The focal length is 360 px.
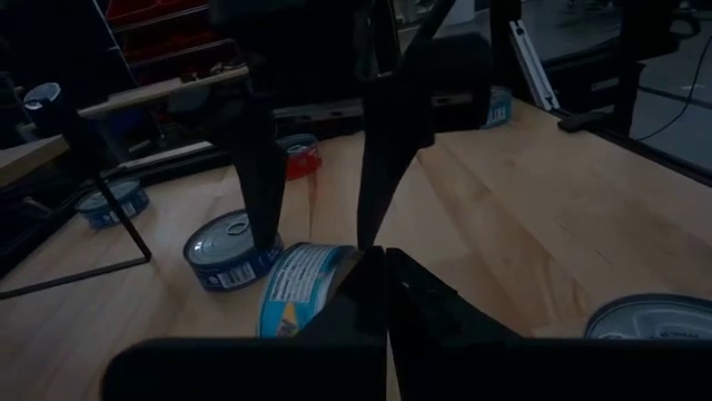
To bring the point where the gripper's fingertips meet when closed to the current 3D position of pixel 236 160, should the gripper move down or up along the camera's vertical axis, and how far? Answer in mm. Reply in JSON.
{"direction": "up", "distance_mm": 45}

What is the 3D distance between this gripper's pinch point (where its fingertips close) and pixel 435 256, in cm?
18.9

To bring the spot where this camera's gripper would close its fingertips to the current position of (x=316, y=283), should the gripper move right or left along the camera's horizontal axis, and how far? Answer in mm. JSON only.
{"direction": "left", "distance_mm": 31}

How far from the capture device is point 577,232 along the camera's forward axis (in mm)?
275

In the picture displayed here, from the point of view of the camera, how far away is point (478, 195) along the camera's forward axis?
350mm

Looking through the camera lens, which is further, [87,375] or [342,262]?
[87,375]

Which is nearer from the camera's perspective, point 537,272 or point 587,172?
point 537,272

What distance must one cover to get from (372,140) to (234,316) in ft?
0.606

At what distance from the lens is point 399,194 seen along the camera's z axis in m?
0.386

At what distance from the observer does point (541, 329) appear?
0.701 ft

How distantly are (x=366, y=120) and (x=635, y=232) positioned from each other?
222 millimetres

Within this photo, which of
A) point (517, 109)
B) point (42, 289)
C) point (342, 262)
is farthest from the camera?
point (517, 109)

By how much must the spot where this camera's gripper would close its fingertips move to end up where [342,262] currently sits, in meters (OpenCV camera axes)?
(-0.019, 0.011, 0.079)

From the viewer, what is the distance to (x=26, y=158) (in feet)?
0.882

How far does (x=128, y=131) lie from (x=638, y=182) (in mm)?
3848

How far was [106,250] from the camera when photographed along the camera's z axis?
42.5 centimetres

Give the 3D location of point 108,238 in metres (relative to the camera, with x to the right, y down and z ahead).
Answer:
(-0.315, 0.044, 0.450)

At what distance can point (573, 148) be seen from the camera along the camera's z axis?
38.5cm

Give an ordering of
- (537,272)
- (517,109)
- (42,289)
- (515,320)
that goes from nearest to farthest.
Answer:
1. (515,320)
2. (537,272)
3. (42,289)
4. (517,109)

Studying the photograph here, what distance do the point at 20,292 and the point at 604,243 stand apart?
55.8 cm

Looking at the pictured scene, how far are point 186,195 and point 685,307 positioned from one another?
21.14 inches

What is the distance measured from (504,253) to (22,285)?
0.501 meters

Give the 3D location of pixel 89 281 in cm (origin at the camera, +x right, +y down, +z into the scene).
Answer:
(-28.2, 8.2, 37.5)

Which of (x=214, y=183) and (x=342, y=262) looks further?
(x=214, y=183)

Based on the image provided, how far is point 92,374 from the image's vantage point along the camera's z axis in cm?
26.2

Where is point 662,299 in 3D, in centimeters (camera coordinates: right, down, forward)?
(15.0, 4.7, 17.6)

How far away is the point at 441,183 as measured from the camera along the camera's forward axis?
38.6 centimetres
